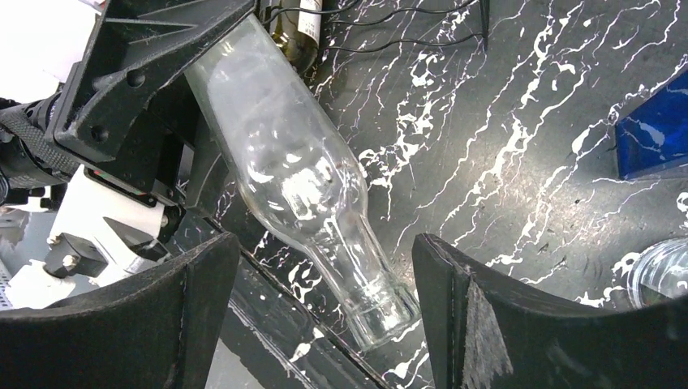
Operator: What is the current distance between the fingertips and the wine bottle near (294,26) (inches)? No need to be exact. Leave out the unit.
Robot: 13
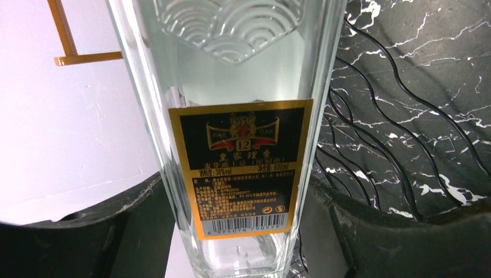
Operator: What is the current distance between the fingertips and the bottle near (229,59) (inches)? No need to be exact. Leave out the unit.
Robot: 3
